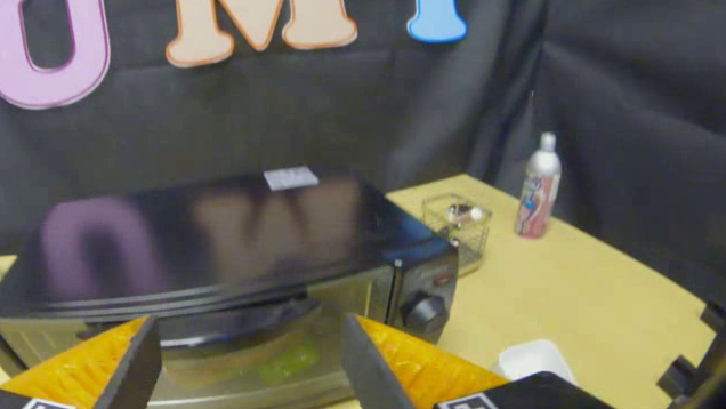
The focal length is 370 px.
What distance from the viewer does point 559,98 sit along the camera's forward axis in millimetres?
993

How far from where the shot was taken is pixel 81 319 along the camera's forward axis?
16.1cm

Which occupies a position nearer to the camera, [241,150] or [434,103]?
[241,150]

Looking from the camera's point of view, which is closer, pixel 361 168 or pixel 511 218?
pixel 511 218

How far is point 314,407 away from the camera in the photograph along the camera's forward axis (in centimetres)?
30.0

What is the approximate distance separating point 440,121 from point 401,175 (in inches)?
6.77

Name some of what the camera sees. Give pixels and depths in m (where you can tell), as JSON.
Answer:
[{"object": "toaster oven", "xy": [226, 263], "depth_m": 0.234}, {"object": "small pale sticker", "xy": [291, 178], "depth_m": 0.387}, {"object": "pale wooden table", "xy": [580, 297]}, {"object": "small white dish", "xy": [534, 358], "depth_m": 0.314}, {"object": "small clear box", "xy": [458, 222]}, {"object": "dark handle bar", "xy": [232, 320], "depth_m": 0.189}]

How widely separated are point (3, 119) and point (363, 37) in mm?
733

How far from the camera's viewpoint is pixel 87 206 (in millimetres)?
312

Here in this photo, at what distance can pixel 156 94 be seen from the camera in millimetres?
545

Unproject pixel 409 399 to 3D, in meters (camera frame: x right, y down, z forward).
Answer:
(0.016, 0.060, 0.089)

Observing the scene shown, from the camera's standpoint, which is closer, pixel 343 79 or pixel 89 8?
pixel 89 8

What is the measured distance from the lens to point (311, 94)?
2.246 feet

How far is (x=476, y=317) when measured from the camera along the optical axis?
1.435 feet

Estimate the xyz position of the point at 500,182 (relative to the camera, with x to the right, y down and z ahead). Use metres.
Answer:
(0.412, -0.065, 1.057)

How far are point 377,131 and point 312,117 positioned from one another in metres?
0.158

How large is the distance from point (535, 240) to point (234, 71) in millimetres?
634

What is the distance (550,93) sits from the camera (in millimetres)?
1013
